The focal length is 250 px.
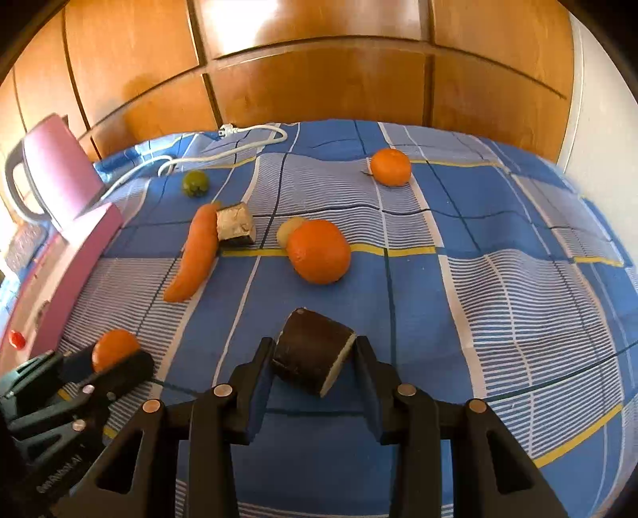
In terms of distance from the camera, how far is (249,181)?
25.1 cm

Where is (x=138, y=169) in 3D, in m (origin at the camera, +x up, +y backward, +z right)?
(0.217, -0.361, -0.348)

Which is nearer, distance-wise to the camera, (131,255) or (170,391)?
(170,391)

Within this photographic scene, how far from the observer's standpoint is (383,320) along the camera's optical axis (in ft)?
0.433

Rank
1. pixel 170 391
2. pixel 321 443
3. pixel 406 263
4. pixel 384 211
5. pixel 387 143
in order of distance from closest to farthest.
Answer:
pixel 321 443 < pixel 170 391 < pixel 406 263 < pixel 384 211 < pixel 387 143

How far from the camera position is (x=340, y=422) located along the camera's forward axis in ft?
0.314

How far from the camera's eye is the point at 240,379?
0.085m

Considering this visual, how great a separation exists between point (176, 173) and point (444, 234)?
332mm

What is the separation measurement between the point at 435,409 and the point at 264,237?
0.168 meters

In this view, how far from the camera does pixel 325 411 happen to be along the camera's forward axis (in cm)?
10.0

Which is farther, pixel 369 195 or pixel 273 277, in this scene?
pixel 369 195

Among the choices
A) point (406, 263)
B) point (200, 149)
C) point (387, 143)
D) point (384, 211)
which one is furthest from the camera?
point (200, 149)

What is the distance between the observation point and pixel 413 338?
12.0cm

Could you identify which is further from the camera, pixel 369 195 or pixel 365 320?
pixel 369 195

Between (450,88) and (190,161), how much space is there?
44.3 centimetres

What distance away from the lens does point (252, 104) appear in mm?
354

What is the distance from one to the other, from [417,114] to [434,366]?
1.424 feet

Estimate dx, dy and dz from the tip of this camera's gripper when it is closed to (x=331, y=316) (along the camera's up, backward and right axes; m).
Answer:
(0.015, -0.009, 0.009)

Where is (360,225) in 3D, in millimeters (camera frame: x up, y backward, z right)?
(41, -187, 37)

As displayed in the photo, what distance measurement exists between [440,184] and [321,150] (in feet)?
0.493

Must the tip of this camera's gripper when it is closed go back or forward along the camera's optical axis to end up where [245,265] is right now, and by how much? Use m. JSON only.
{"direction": "forward", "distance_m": 0.043}

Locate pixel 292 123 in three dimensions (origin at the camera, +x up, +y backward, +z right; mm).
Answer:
(269, -365, -36)

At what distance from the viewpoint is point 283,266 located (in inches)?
6.61

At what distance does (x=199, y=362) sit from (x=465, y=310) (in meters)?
0.157

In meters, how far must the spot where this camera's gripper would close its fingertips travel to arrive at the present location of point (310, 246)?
0.055

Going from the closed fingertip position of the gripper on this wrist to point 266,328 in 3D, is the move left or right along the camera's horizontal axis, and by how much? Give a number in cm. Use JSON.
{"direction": "left", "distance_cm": 2.8}

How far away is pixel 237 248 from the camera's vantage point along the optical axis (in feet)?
0.611
